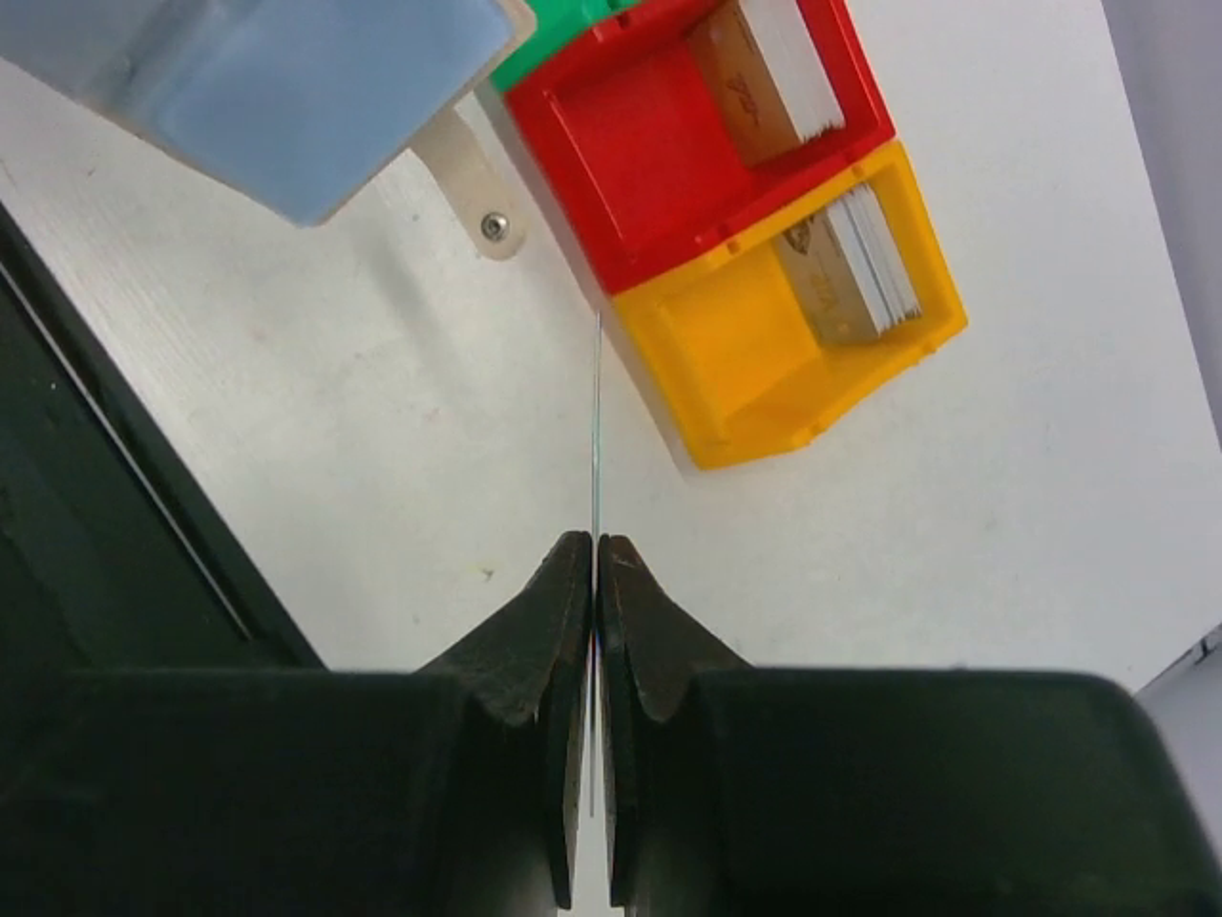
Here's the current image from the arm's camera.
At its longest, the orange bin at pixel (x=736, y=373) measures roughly 18 centimetres.
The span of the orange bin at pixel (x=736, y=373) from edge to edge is 12 centimetres.
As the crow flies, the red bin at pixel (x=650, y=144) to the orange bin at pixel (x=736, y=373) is 15 centimetres.
